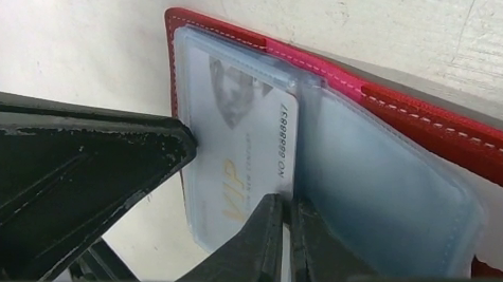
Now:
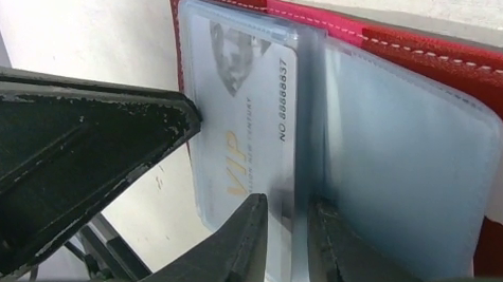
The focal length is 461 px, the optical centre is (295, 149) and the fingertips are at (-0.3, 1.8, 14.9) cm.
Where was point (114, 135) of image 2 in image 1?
[113, 164]
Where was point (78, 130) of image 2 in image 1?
[78, 160]
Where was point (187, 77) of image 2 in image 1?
[183, 102]
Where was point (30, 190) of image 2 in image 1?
[29, 220]
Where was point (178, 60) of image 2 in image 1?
[172, 82]
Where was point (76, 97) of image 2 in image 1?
[77, 128]
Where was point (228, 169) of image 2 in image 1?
[225, 194]
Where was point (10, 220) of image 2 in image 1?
[8, 249]
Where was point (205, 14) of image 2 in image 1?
[205, 48]
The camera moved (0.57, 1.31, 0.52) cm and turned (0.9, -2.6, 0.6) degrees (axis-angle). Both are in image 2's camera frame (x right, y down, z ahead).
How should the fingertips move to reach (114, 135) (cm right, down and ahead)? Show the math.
Same point in image 1: (113, 164)
Lens distortion: small
Without the rotation = (113, 164) rotated by (-0.9, 2.6, -0.6) degrees = (137, 173)
Shift in y = 173 - 135 = 38 px
Pixels from centre = 173 - 149 = 24 px
Depth = (focal length · move down - pixels from centre · move ahead) / shift = (461 · 1.31 - 24 · 0.52) / 38 = (603.91 - 12.48) / 38 = 591.43 / 38 = 15.6 cm
Right of the camera = (x - centre x) · depth / focal length = (114 - 295) · 15.6 / 461 = -6.1 cm
Down from the camera = (y - centre y) · depth / focal length = (135 - 149) · 15.6 / 461 = -0.5 cm
Offset = (right, down, depth) - fingertips = (-6.1, -0.5, 15.6) - (-0.3, 1.8, 14.9) = (-5.8, -2.3, 0.7) cm
Would closing now pinch that exact spot? no
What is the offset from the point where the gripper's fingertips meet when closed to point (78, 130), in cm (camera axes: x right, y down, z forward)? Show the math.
Same point in image 1: (78, 160)
Lens distortion: small
Without the rotation = (78, 160) rotated by (-0.9, 2.6, -0.6) degrees = (103, 169)
Shift in y = 169 - 130 = 39 px
Pixels from centre = 169 - 149 = 20 px
Depth = (focal length · move down - pixels from centre · move ahead) / shift = (461 · 1.31 - 20 · 0.52) / 39 = (603.91 - 10.4) / 39 = 593.51 / 39 = 15.2 cm
Right of the camera = (x - centre x) · depth / focal length = (78 - 295) · 15.2 / 461 = -7.2 cm
Down from the camera = (y - centre y) · depth / focal length = (130 - 149) · 15.2 / 461 = -0.6 cm
Offset = (right, down, depth) - fingertips = (-7.2, -0.6, 15.2) - (-0.3, 1.8, 14.9) = (-6.9, -2.4, 0.3) cm
Would closing now pinch that exact spot? no
